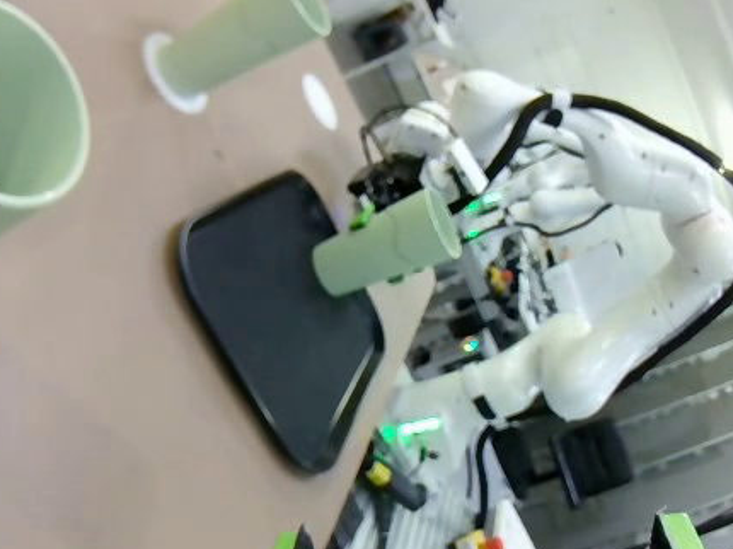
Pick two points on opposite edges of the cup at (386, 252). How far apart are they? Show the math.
Actual size: about 7.5 cm
Edge pixels: (374, 214), (394, 276)
Size in the image = sqrt((394 - 374)^2 + (276 - 214)^2) = 65 px
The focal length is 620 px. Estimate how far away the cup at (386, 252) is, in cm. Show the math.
Distance from the camera = focal length * actual size / size in the image = 620 * 7.5 / 65 = 71.5 cm
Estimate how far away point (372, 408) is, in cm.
73.4
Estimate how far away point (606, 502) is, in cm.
360.9
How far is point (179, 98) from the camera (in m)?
0.566
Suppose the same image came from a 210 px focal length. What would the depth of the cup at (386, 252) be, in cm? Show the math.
Distance from the camera = focal length * actual size / size in the image = 210 * 7.5 / 65 = 24.2 cm
